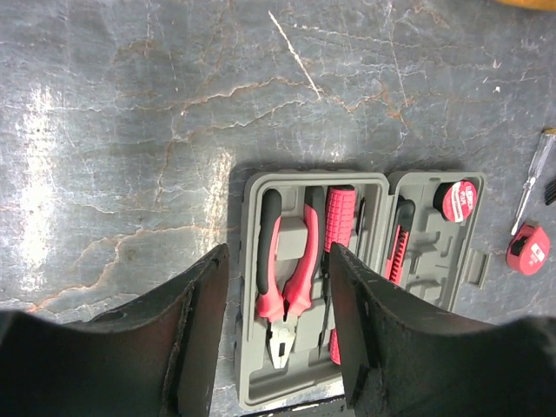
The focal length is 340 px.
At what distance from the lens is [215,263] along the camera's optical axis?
0.395 feet

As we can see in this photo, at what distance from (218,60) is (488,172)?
31.5 cm

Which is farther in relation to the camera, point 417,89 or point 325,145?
point 417,89

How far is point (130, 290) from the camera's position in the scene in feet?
0.765

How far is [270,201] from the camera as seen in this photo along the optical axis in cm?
23.5

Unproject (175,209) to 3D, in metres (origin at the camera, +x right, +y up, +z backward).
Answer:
(-0.073, 0.000, -0.231)

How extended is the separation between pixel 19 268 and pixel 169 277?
8.8cm

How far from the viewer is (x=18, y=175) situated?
18.7 centimetres

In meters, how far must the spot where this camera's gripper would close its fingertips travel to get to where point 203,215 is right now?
0.108

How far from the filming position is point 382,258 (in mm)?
304

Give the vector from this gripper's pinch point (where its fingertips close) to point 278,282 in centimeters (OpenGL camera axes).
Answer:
(-0.2, -4.0, -12.7)

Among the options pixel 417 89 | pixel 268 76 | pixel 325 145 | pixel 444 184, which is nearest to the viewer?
pixel 268 76

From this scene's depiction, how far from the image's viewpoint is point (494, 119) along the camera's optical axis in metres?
0.352

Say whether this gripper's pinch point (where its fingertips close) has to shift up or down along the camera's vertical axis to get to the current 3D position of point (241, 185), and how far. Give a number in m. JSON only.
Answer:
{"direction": "up", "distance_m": 0.037}

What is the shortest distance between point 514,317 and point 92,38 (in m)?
0.608

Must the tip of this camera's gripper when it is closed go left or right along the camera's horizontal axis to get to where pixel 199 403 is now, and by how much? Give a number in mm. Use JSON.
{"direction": "left", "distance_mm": 22}

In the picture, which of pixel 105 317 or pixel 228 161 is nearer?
pixel 105 317

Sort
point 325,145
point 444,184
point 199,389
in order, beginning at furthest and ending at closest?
point 444,184
point 325,145
point 199,389

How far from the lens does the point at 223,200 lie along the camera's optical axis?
0.802 ft

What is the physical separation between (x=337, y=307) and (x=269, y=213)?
0.119 metres

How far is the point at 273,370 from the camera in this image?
11.89 inches

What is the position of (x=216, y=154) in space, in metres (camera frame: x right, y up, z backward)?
(-0.045, 0.038, -0.233)

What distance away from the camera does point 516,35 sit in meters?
0.330

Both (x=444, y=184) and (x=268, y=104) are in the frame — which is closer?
(x=268, y=104)

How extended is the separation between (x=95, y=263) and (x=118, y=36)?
0.138m

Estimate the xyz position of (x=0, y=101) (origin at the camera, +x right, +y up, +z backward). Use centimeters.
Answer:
(-14.6, 5.6, -17.4)

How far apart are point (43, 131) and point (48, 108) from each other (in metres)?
0.013
